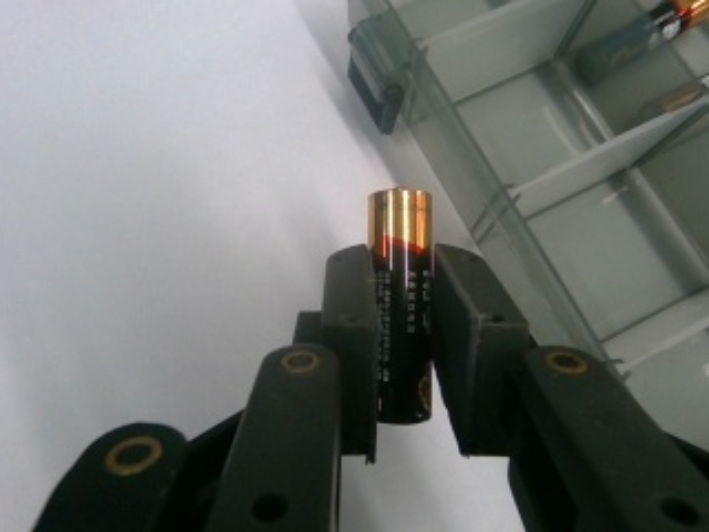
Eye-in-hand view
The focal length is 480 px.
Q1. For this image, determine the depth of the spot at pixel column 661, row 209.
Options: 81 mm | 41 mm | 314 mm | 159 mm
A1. 159 mm

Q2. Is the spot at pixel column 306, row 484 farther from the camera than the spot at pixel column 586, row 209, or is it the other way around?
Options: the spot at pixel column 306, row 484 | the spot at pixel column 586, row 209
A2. the spot at pixel column 586, row 209

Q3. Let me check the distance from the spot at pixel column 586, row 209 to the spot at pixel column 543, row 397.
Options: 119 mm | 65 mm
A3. 119 mm

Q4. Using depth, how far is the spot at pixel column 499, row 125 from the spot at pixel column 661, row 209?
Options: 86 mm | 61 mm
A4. 61 mm

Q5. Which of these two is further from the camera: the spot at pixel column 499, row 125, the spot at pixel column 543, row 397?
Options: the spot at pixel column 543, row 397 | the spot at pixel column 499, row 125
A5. the spot at pixel column 499, row 125

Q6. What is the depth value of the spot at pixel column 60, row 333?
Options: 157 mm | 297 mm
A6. 157 mm

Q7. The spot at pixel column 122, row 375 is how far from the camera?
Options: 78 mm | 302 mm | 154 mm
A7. 154 mm

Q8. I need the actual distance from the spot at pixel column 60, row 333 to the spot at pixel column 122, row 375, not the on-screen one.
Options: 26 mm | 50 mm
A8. 26 mm

